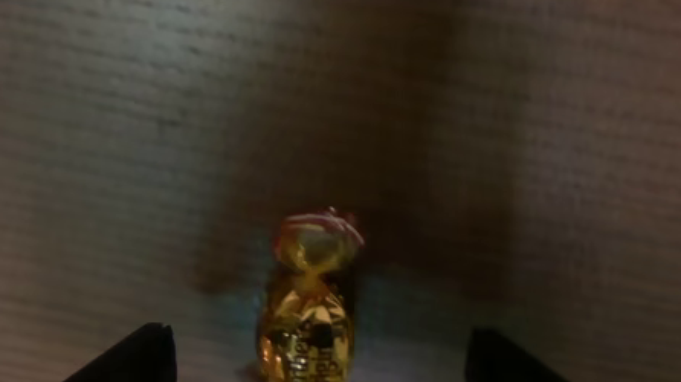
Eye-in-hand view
* **gripper tip distance to the gold candy at (307, 330):** 0.5 cm
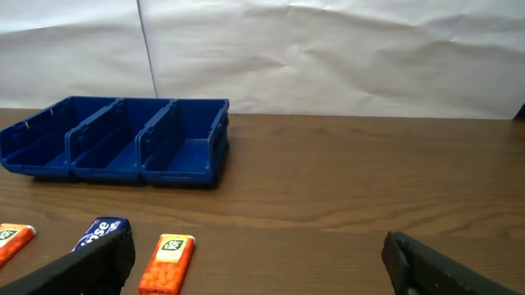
* **gripper tip distance to the orange pack:** 19.4 cm
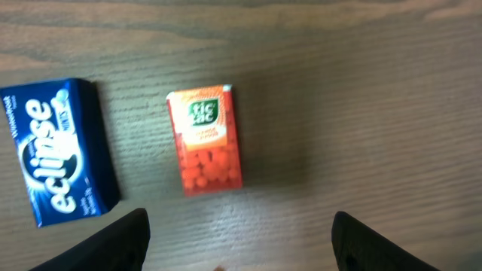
* **gripper tip distance to the blue box at (61, 150):** 10.5 cm
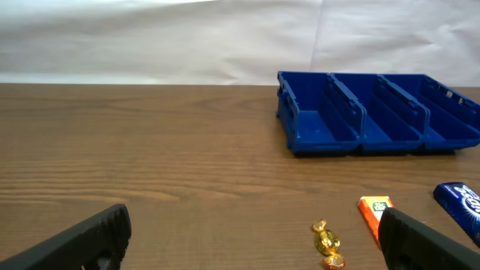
* **gripper tip distance to the orange pack:** 25.3 cm
